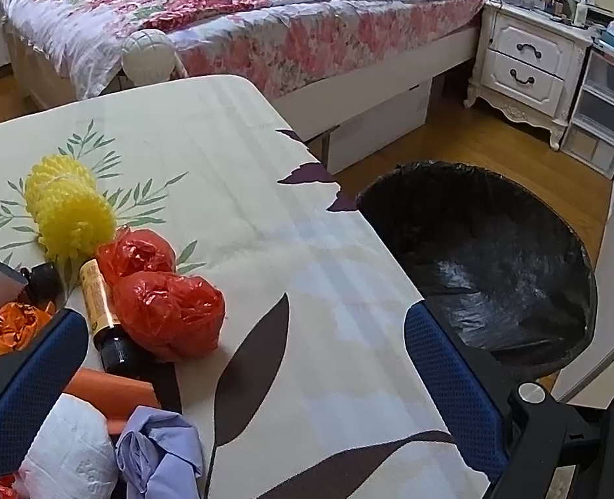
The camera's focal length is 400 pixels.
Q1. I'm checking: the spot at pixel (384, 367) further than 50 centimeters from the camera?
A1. No

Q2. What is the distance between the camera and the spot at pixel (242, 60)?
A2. 74.5 centimeters

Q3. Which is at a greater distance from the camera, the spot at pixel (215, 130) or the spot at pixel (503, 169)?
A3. The spot at pixel (503, 169)

